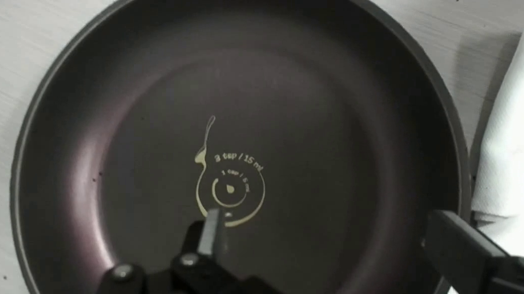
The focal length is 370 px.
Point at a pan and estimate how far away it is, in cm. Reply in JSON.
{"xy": [260, 108], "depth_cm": 30.5}
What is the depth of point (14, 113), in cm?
35.0
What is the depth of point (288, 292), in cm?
28.9
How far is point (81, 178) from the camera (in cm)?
31.6
